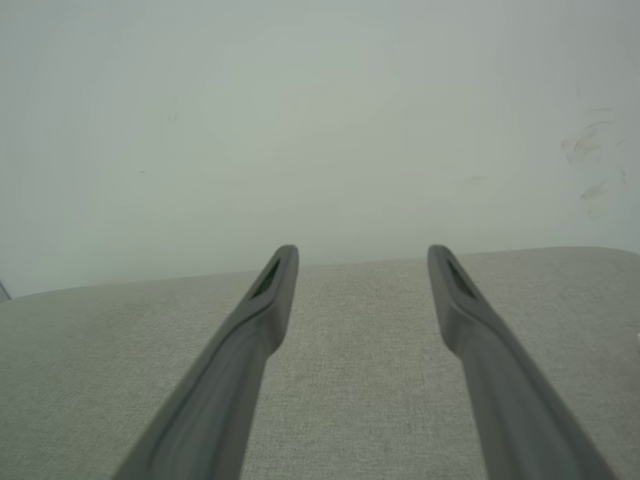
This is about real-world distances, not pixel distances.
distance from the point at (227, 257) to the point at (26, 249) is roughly 21 inches
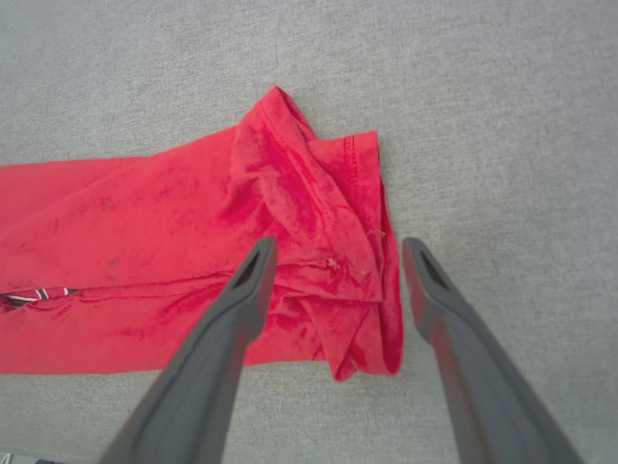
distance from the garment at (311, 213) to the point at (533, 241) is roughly 5 inches
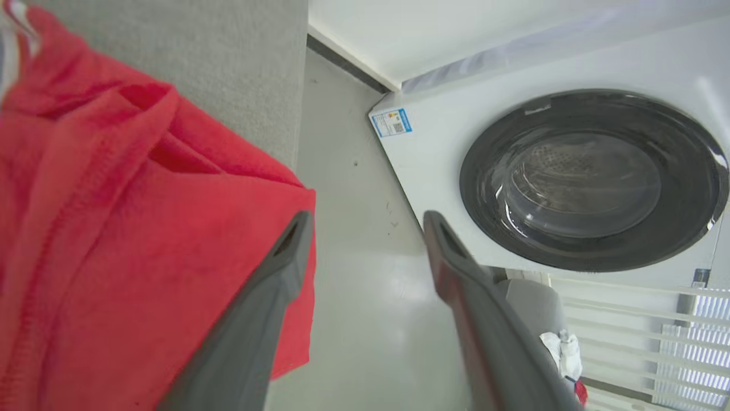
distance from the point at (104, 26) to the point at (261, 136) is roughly 4 inches
